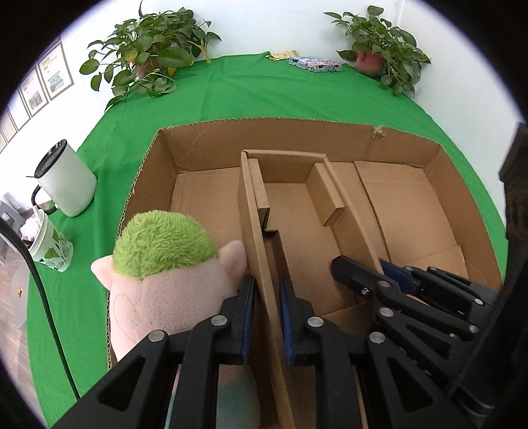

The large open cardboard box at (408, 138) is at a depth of 9.3 inches.
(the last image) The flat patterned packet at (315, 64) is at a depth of 20.5 inches.
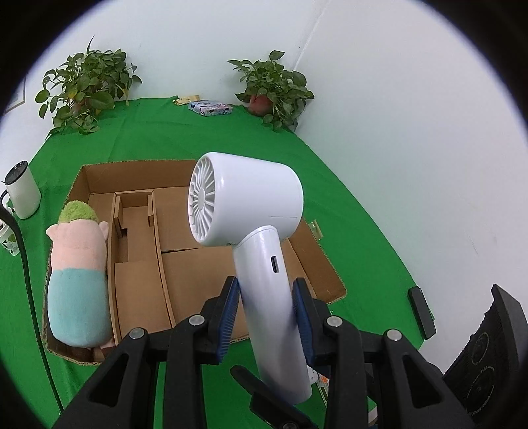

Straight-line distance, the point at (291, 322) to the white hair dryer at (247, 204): 2.6 inches.
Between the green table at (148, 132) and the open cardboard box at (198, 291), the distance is 22.3 inches.
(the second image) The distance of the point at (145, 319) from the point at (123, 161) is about 11.7 inches.
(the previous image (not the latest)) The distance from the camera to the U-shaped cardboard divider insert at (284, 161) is 7.1 inches.
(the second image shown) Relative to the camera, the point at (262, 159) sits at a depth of 26.0 inches.
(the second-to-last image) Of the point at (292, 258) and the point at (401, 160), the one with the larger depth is the point at (401, 160).
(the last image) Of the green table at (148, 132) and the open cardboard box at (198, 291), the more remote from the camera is the green table.
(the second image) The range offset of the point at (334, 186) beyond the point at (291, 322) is 24.4 inches.
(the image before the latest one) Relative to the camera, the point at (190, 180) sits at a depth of 9.5 inches.
